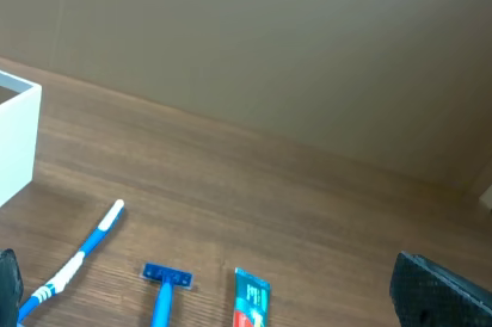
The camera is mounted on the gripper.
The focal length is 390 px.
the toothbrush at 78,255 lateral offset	0.109 m left
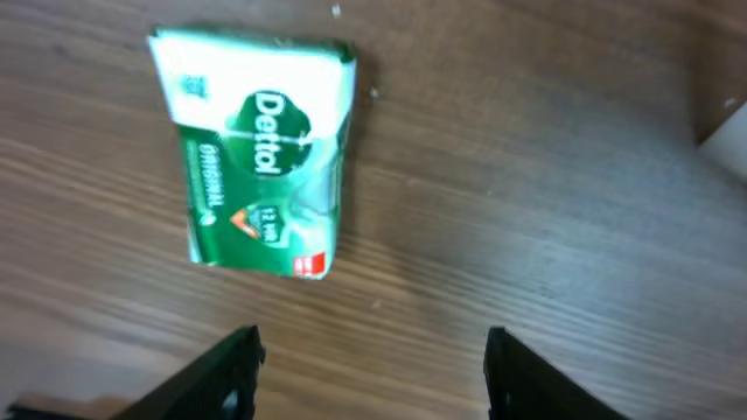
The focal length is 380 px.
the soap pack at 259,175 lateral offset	0.036 m left
